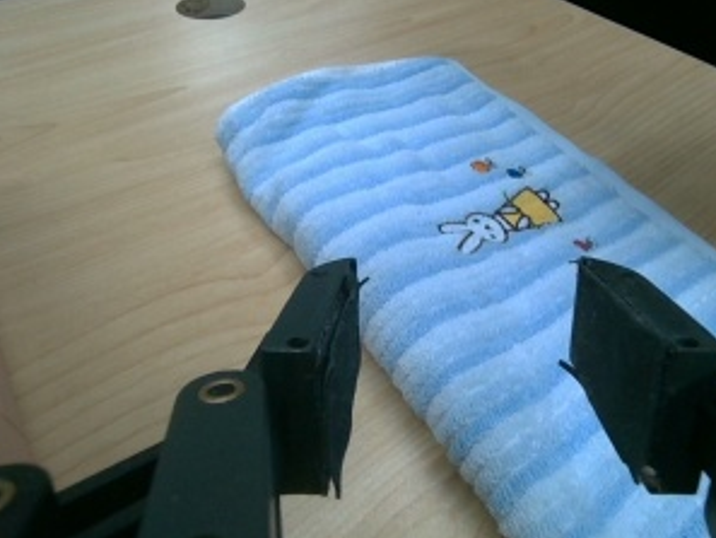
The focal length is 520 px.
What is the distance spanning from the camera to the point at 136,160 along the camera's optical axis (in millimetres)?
270

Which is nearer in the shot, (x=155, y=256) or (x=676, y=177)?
(x=155, y=256)

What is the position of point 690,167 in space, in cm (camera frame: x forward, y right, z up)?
(26.4, 17.9, 5.5)

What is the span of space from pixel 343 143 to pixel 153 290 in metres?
0.104

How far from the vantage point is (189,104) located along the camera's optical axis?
0.305 meters

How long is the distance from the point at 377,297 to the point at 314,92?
13.0cm

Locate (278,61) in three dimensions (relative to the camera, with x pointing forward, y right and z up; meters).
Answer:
(0.341, -0.050, 0.133)

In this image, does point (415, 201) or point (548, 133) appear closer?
point (415, 201)

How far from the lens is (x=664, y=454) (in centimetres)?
7.0

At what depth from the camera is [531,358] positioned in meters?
0.167

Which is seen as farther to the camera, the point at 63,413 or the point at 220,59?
the point at 220,59

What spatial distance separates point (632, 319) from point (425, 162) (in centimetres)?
17.3

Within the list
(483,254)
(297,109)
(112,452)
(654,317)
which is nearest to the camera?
(654,317)

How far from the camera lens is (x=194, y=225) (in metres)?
0.237

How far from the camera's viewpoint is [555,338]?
173 mm

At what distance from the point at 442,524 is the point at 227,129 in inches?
7.64

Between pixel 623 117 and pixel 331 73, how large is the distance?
17.4 cm

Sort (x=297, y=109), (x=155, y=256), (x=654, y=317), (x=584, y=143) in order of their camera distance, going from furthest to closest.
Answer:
(x=584, y=143), (x=297, y=109), (x=155, y=256), (x=654, y=317)

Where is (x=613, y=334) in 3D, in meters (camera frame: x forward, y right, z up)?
(0.082, 0.042, -0.011)

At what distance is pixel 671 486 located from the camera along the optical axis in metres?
0.072

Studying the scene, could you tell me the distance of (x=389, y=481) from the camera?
0.160 metres

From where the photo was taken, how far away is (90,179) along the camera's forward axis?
0.853ft

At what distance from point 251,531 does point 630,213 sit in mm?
218
